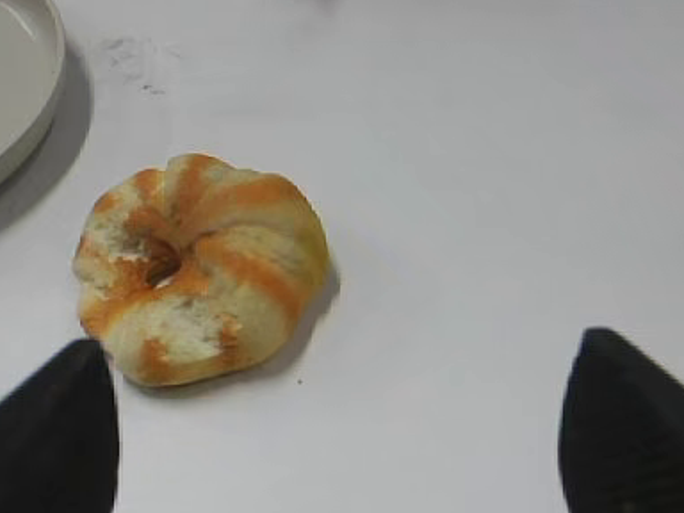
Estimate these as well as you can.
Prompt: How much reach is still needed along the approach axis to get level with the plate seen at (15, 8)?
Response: 0.382 metres or so.

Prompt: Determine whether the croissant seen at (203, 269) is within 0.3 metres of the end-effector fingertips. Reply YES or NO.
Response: YES

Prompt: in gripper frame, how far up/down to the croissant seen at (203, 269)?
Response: Shift 0.082 metres down.

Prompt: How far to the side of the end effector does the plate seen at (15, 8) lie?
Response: From here, 0.170 metres left.

